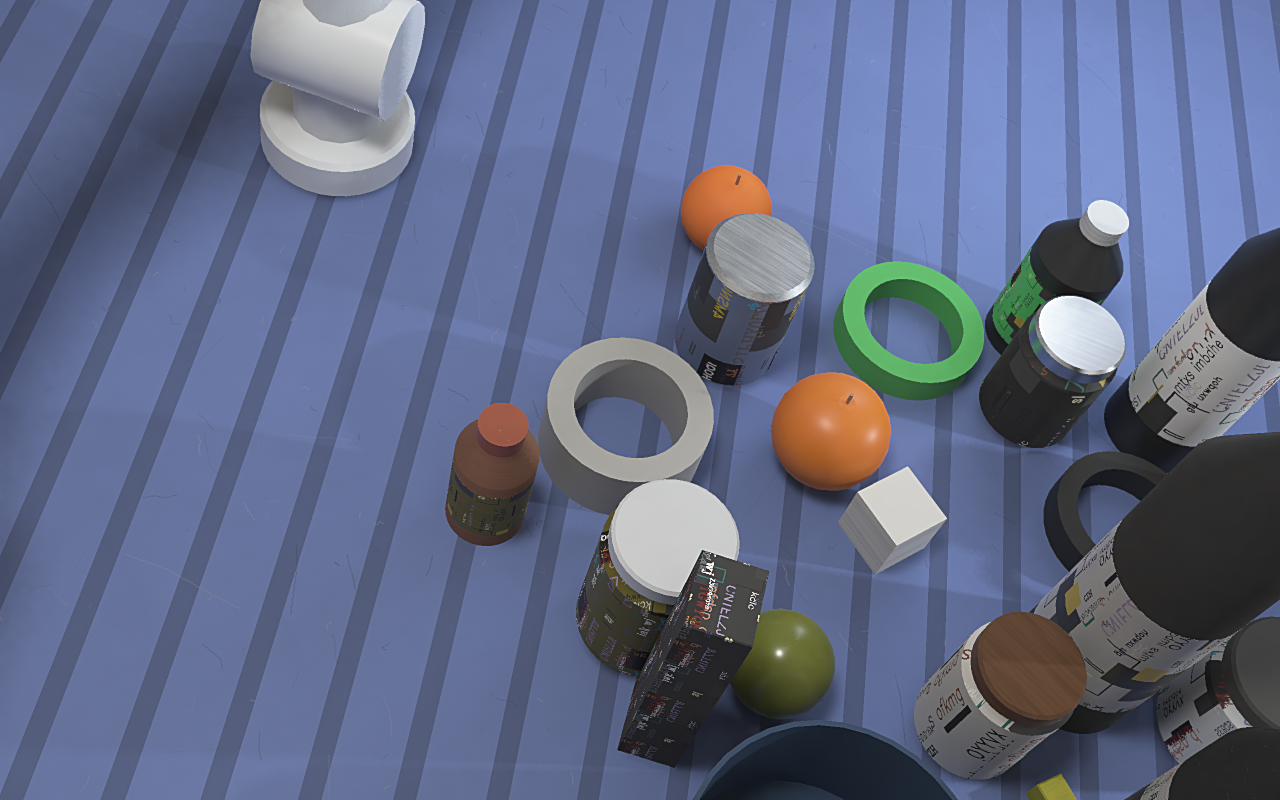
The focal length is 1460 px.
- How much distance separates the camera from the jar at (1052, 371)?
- 99 cm.
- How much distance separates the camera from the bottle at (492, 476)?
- 87 cm.
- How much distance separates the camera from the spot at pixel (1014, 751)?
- 87 cm.
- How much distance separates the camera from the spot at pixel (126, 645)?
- 86 cm.
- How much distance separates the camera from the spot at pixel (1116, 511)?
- 105 cm.
